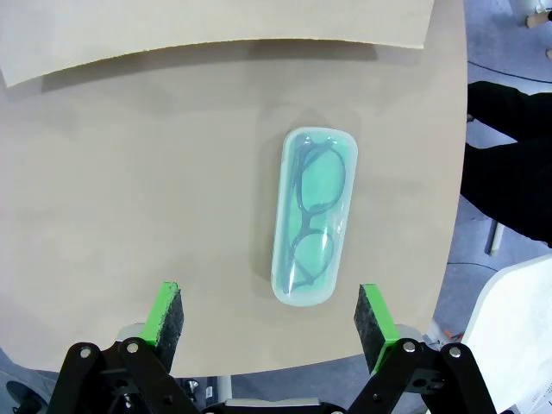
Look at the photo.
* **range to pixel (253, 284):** 11.7 inches
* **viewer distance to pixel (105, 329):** 11.5 inches
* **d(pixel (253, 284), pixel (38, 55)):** 10.8 inches
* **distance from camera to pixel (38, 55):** 6.1 inches
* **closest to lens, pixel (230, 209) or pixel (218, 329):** pixel (230, 209)
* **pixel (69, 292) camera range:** 10.7 inches
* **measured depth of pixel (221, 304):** 11.8 inches
